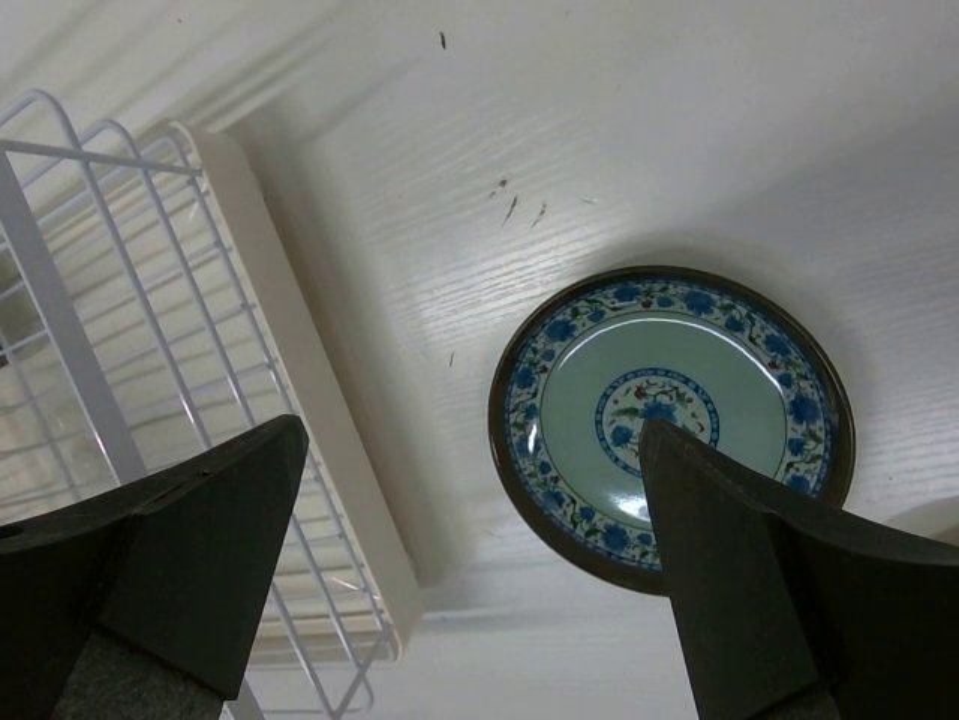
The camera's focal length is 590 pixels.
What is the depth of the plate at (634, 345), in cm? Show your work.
Actual size ≈ 14.8 cm
Edges: (508, 494), (813, 341)
Size in the image = √((813 − 508)² + (494 − 341)²) = 341 px
Depth = focal length × actual size / size in the image = 590 × 14.8 / 341 = 25.6 cm
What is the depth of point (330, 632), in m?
0.346
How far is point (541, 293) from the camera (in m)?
0.269
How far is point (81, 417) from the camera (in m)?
0.395
